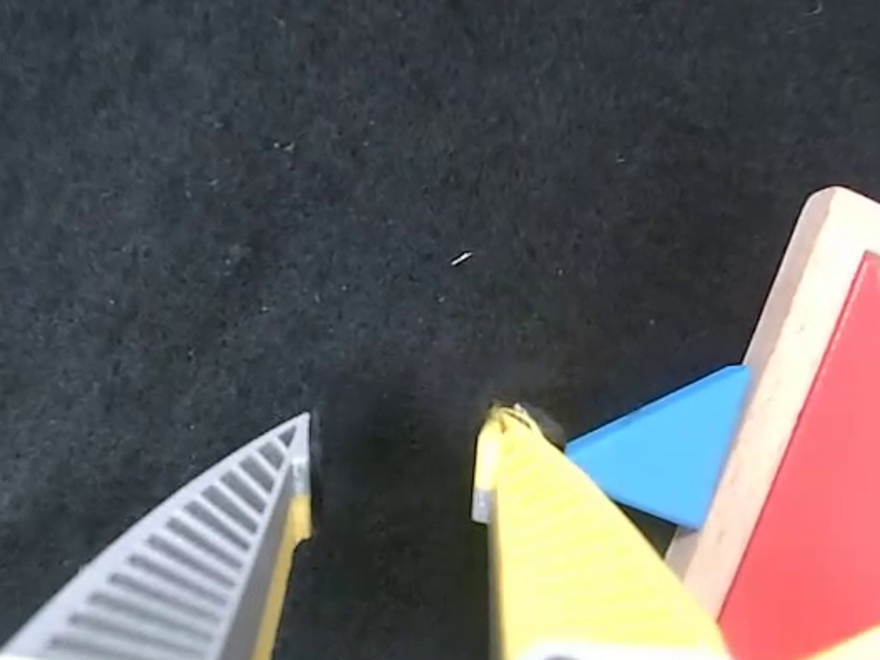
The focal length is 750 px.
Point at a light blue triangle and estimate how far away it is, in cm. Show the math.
Pixel: (661, 441)
Endpoints: (653, 401), (706, 513)
Span in pixels = √((706 - 653)² + (513 - 401)²) = 124 px
True span ≈ 2.4 cm
Distance from the camera = focal length · true span / span in pixels = 750 · 2.4 / 124 = 14.5 cm
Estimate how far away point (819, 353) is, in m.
0.149
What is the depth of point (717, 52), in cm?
15.5
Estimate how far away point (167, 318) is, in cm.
14.4
